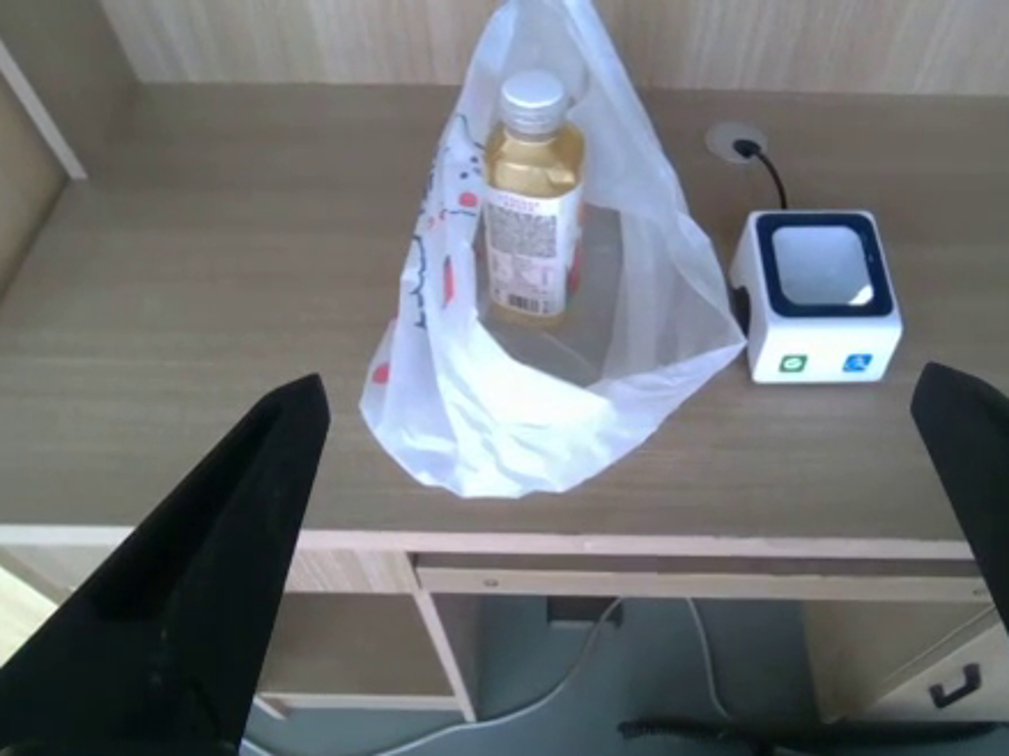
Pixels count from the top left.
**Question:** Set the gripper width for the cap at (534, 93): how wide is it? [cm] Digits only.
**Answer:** 3.8

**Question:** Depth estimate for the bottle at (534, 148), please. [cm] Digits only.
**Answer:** 45.3

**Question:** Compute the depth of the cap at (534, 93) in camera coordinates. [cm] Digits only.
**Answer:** 43.5

